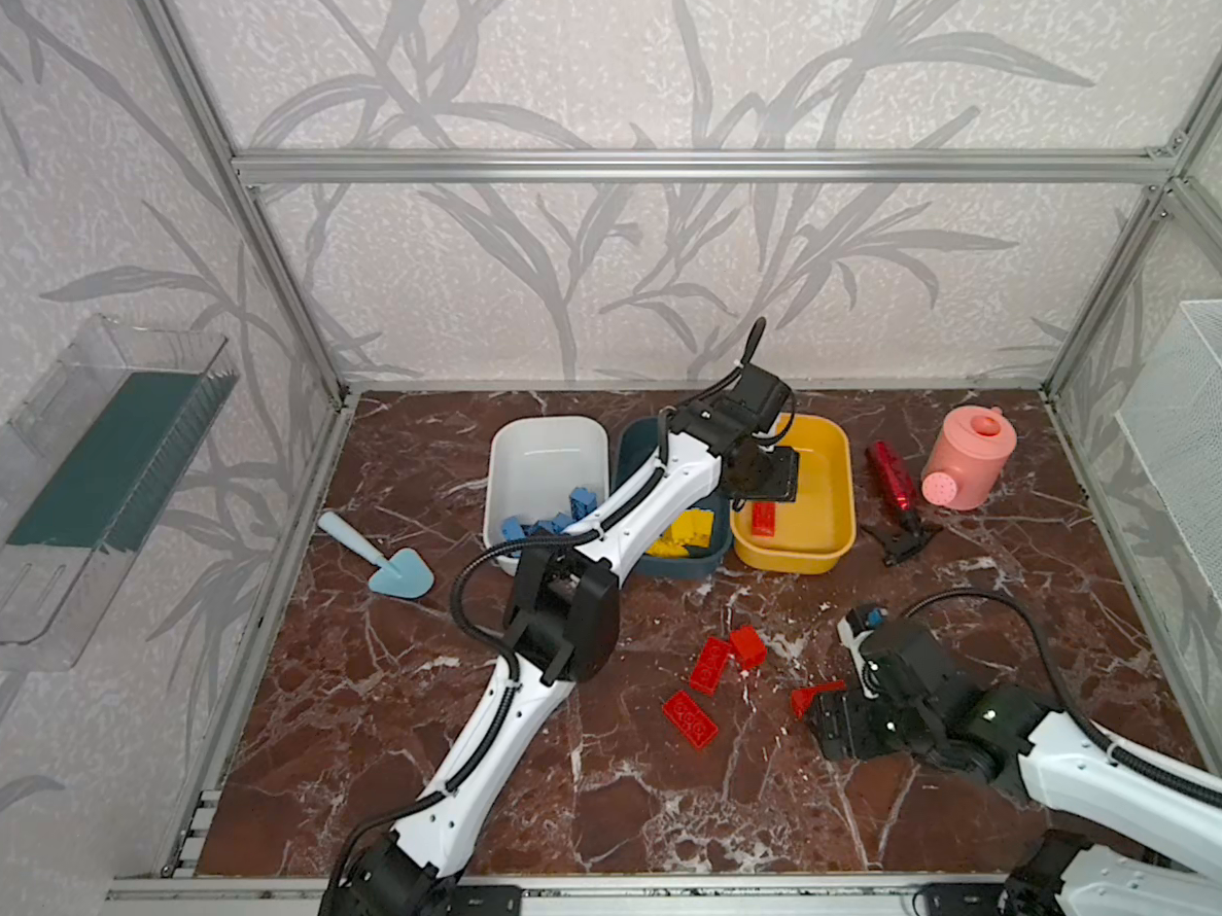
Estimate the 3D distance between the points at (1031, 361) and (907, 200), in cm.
39.6
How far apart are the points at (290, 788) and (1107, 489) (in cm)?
117.6
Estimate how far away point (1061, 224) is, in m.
1.05
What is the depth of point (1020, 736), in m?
0.58
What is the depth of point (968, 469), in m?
1.02
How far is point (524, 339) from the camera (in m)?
1.20
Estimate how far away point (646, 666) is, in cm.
93.1
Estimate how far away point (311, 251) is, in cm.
107.7
